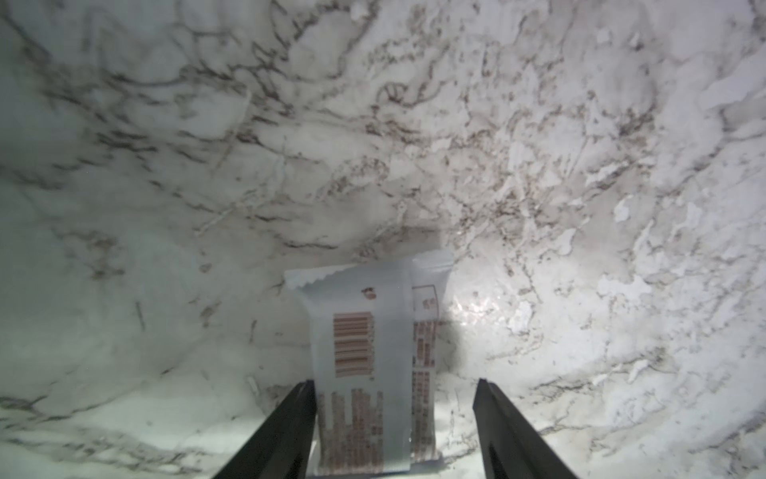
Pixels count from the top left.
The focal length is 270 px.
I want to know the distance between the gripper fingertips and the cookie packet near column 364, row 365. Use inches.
The gap from the gripper tips to the cookie packet near column 364, row 365 is around 0.9 inches.
